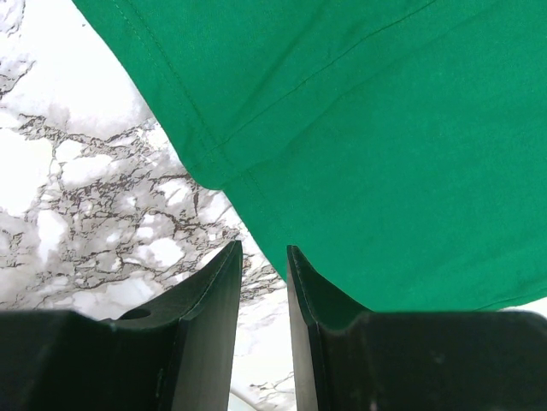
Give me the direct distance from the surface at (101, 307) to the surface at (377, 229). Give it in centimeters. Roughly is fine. 20 centimeters
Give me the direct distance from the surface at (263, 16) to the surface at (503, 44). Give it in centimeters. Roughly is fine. 12 centimeters
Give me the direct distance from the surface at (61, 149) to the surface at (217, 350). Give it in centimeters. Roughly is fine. 16 centimeters
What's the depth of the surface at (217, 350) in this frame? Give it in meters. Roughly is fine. 0.09 meters
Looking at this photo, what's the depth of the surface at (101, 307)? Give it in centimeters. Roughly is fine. 24 centimeters
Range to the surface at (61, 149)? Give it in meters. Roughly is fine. 0.19 meters
